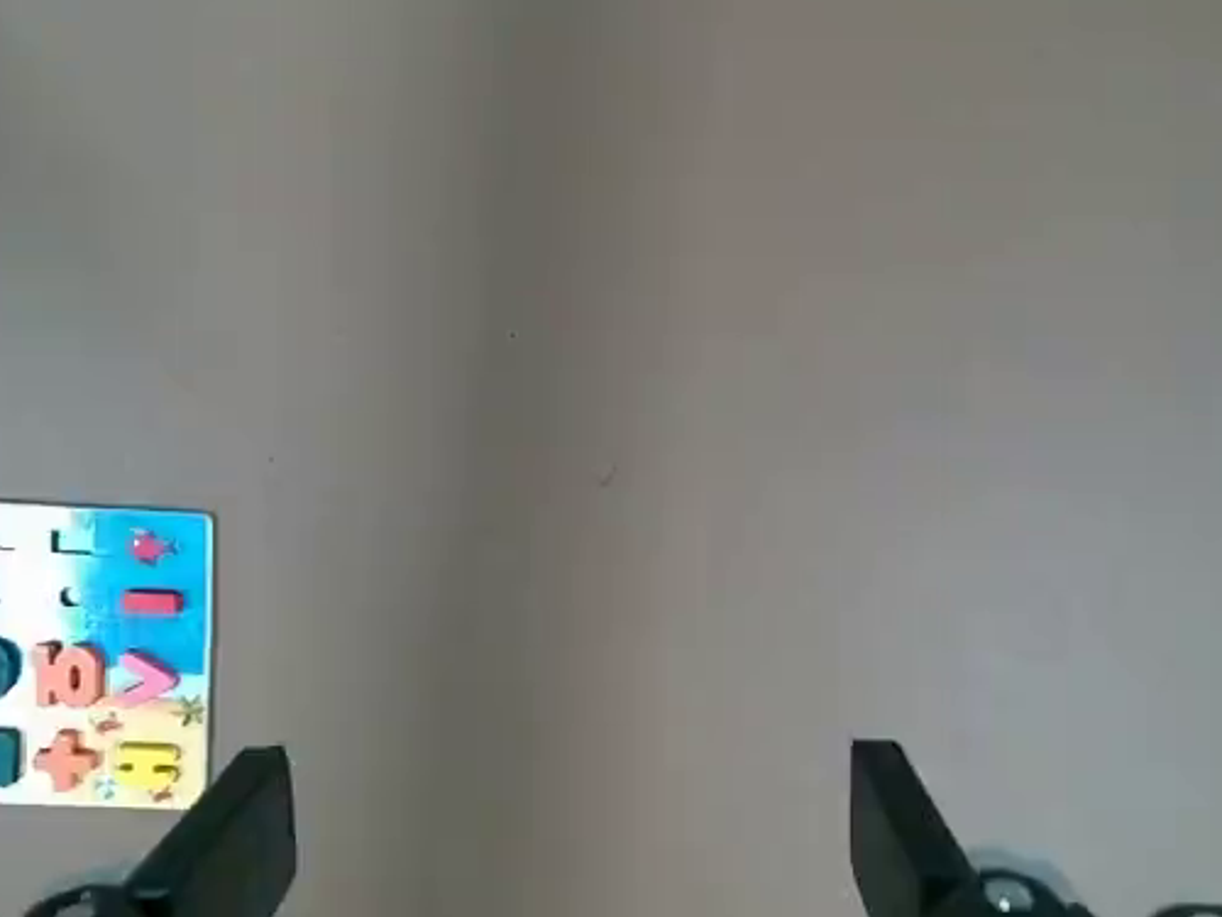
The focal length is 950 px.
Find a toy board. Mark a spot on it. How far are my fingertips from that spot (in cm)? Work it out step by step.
Where the fingertips would meet: pixel (579, 749), depth ~ 15.6 cm
Toy board: pixel (28, 639), depth ~ 55.3 cm
Ahead = object depth - fingertip depth = 55.3 - 15.6 = 39.7 cm
Right of the fingertips ~ -34.7 cm
Down from the fingertips ~ 7.6 cm
Straight-line distance = sqrt(ahead**2 + right**2 + down**2) = sqrt(39.7**2 + (-34.7)**2 + 7.6**2) = 53.3 cm
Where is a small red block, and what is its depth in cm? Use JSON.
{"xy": [147, 602], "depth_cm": 55.1}
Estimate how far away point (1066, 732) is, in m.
0.574
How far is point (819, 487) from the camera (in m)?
0.565
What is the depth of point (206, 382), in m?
0.553
